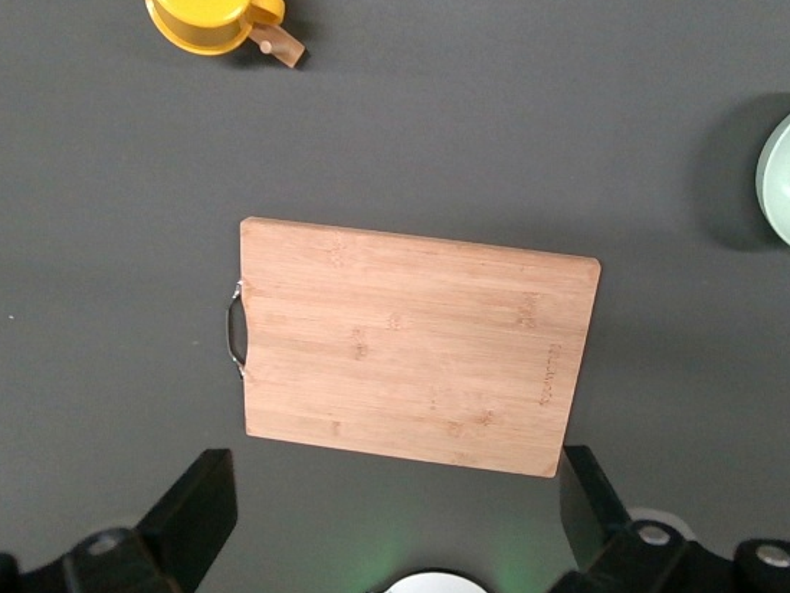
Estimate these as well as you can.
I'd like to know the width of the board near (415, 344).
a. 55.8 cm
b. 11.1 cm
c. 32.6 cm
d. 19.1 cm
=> c.
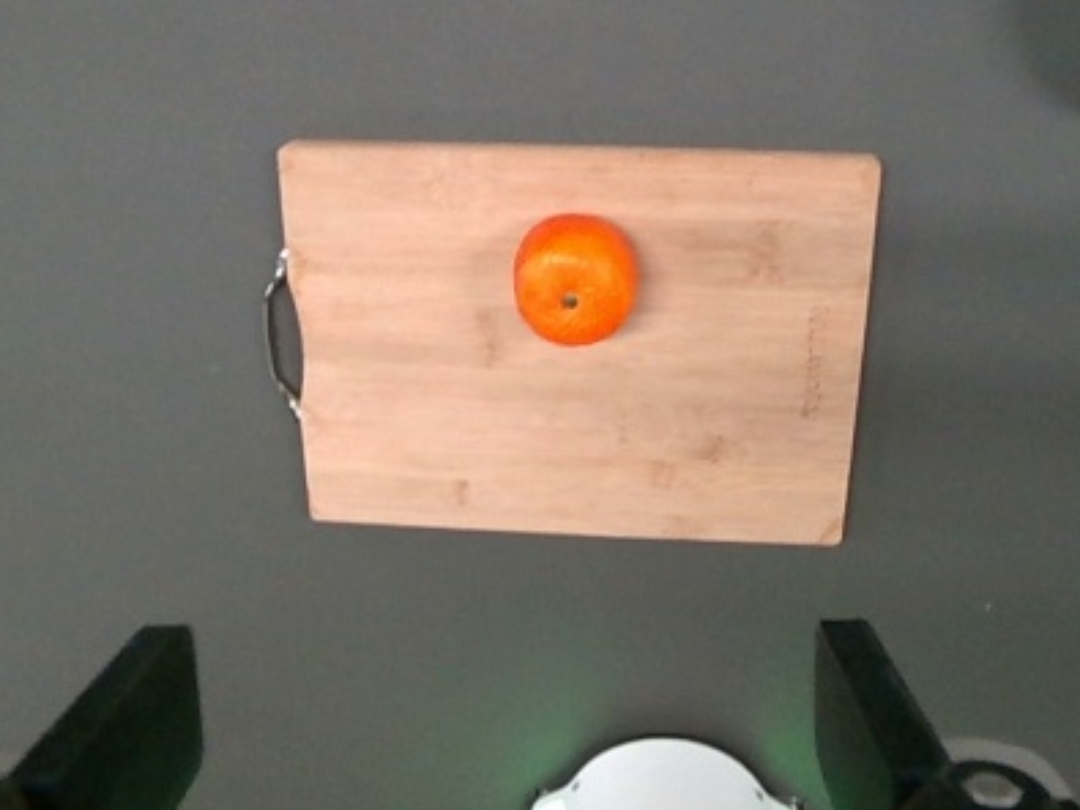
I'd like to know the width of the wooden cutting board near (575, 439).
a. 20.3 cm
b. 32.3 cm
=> b.
